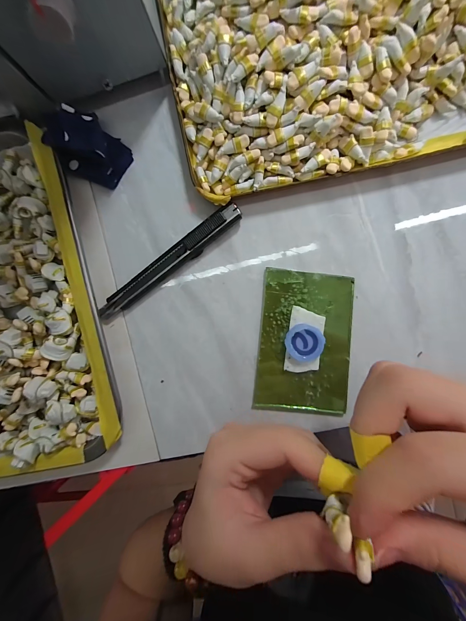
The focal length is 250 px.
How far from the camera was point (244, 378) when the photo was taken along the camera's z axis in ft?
0.65

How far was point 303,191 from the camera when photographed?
0.18 metres

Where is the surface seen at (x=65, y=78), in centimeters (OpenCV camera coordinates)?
(-11.4, -15.7, 17.0)

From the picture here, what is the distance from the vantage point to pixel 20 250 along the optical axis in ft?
0.62

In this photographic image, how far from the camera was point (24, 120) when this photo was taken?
182 millimetres

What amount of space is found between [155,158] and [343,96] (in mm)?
136

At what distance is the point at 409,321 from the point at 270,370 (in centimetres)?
10.8

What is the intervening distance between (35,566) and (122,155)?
779 millimetres

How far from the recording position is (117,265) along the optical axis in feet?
0.67

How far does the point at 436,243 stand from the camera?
179mm

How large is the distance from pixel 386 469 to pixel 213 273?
0.504 ft

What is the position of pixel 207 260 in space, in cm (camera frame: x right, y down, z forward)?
(-2.0, -3.9, 19.7)

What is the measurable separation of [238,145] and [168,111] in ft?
0.23

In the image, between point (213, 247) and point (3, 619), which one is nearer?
point (213, 247)

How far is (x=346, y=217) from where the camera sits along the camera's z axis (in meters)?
0.18

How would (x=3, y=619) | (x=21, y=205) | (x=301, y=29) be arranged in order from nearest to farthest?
(x=301, y=29) → (x=21, y=205) → (x=3, y=619)

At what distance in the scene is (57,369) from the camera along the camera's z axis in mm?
194

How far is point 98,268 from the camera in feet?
0.67

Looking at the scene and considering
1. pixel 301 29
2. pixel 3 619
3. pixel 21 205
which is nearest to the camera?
pixel 301 29

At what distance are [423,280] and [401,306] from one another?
24mm

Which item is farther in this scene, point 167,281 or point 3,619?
point 3,619

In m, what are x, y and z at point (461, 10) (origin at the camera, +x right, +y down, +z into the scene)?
(0.134, -0.176, 0.147)
